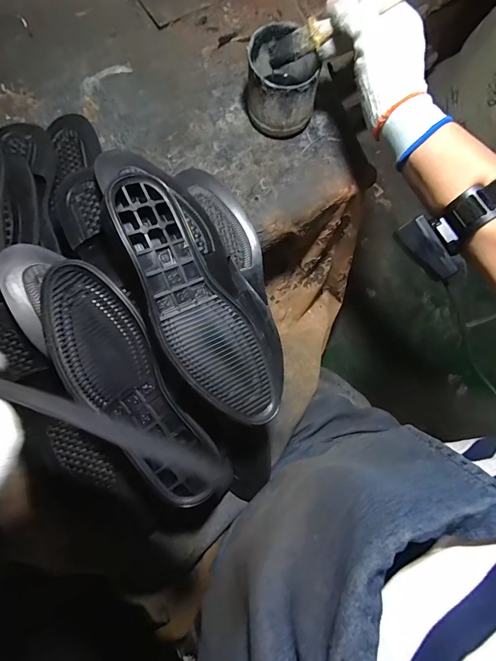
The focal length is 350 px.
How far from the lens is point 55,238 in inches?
16.01

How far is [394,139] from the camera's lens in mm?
363

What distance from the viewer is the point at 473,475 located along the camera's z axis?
23.0 cm

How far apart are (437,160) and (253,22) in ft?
1.330

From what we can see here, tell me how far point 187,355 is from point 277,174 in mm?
295

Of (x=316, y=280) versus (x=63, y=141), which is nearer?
(x=63, y=141)

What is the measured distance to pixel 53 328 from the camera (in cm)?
34.8

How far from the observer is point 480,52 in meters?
0.700

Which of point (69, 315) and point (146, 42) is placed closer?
point (69, 315)

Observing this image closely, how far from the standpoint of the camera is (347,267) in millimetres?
671

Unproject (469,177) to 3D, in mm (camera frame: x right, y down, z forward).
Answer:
(206, -142, 330)

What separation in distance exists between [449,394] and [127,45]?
106.0 centimetres

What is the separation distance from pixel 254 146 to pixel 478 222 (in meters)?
0.308

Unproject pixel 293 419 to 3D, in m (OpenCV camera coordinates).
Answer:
(0.060, 0.116, 0.465)

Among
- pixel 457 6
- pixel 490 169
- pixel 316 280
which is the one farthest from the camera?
pixel 457 6

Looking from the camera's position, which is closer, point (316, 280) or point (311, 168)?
point (311, 168)

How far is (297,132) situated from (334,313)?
0.387 m

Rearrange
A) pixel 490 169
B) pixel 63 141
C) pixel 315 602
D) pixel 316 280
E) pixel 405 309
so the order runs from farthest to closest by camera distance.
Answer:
1. pixel 405 309
2. pixel 316 280
3. pixel 63 141
4. pixel 490 169
5. pixel 315 602

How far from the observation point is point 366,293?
3.326 ft

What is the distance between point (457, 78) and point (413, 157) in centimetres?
62.6

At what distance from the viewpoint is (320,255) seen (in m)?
0.604

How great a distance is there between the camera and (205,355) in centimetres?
35.8

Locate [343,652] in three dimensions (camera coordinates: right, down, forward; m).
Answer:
(0.045, 0.152, 0.168)
